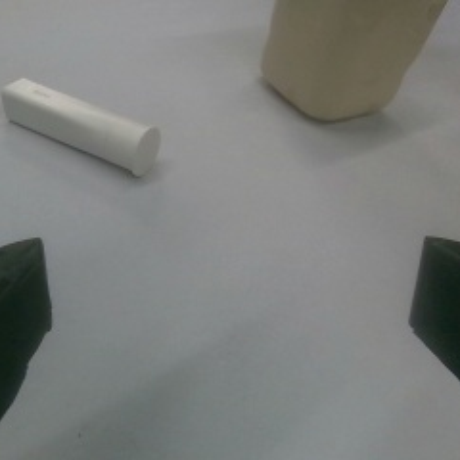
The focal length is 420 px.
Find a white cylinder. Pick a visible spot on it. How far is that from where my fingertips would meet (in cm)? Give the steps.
Where the fingertips would meet: pixel (228, 254), depth ≈ 11.2 cm
White cylinder: pixel (79, 125), depth ≈ 21.0 cm
Ahead = object depth - fingertip depth = 21.0 - 11.2 = 9.8 cm
Right of the fingertips ≈ -6.6 cm
Down from the fingertips ≈ -5.9 cm
Straight-line distance = sqrt(ahead^2 + right^2 + down^2) = sqrt(9.8^2 + (-6.6)^2 + (-5.9)^2) = 13.2 cm
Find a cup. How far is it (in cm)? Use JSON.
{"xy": [349, 52], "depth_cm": 23.8}
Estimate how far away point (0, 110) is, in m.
0.24
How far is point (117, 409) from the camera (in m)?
0.14
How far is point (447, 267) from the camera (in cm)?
8.2
